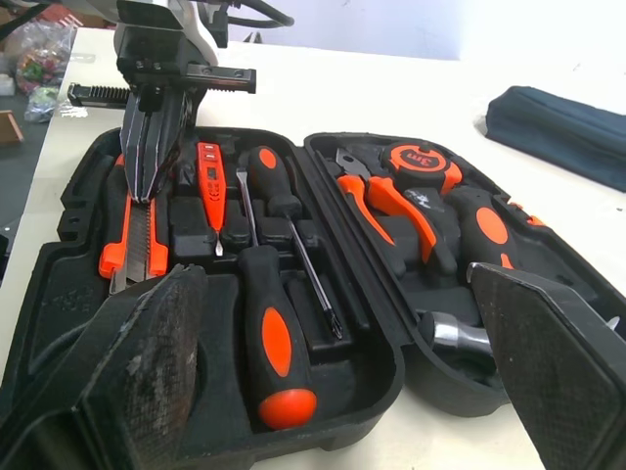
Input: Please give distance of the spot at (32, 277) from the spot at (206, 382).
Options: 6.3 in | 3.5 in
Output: 3.5 in
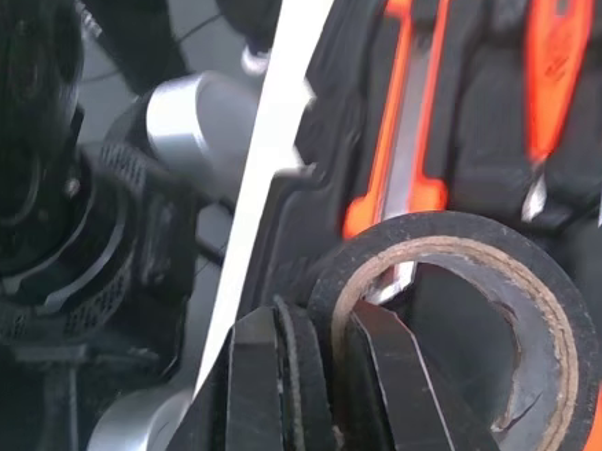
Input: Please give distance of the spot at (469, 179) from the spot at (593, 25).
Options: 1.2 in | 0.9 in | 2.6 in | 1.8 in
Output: 2.6 in
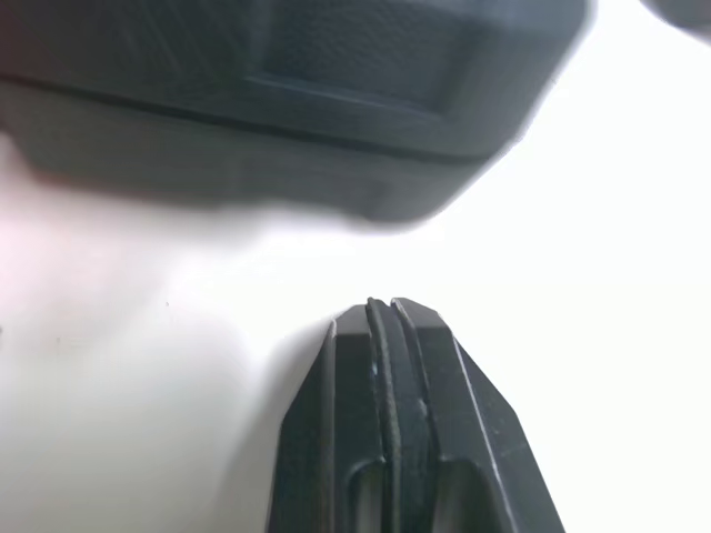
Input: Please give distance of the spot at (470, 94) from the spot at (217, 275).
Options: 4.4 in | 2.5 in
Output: 2.5 in
